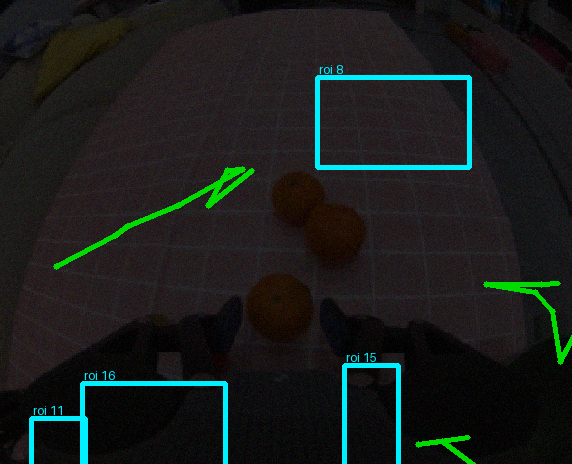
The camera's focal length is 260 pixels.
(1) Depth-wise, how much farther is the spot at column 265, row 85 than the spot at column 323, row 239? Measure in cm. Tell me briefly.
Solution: Estimated 15.9 cm.
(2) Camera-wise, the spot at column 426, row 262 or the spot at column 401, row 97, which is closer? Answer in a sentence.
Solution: The spot at column 426, row 262 is the nearer one.
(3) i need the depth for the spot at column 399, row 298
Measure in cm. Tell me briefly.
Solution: 19.0 cm, roughly.
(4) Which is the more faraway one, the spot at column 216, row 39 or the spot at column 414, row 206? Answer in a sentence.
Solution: The spot at column 216, row 39 sits farther back.
